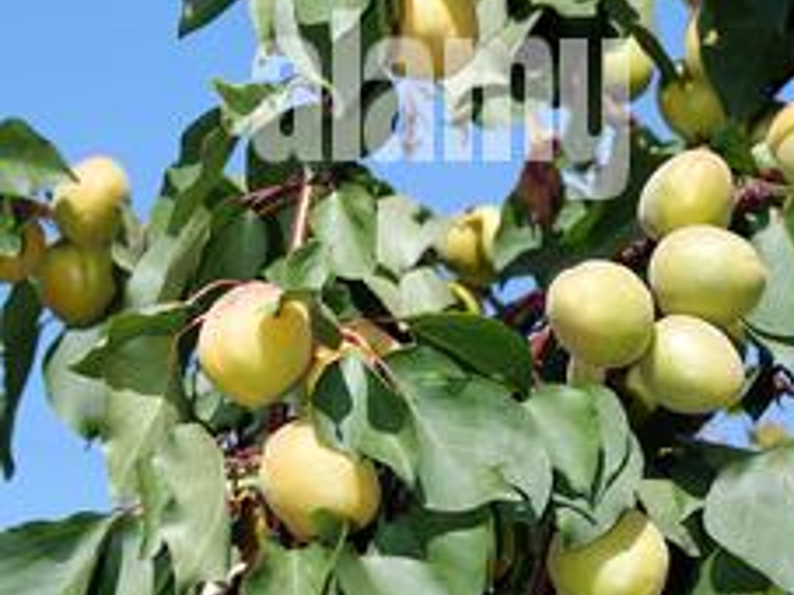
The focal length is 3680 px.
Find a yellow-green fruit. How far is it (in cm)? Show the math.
Position in the image: (257, 344)
Endpoints: (236, 400), (274, 288)
Size in pixels = sqrt((274 - 236)^2 + (400 - 288)^2) = 118 px
True size: about 4.1 cm
Distance from the camera = focal length * true size / size in pixels = 3680 * 4.1 / 118 = 127.9 cm
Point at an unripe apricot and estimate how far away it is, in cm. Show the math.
Position in the image: (316, 484)
Endpoints: (264, 453), (376, 516)
Size in pixels = sqrt((376 - 264)^2 + (516 - 453)^2) = 129 px
True size: about 4.4 cm
Distance from the camera = focal length * true size / size in pixels = 3680 * 4.4 / 129 = 125.5 cm
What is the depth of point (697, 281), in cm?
133.0
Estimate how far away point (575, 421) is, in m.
1.284
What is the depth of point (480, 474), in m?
1.250
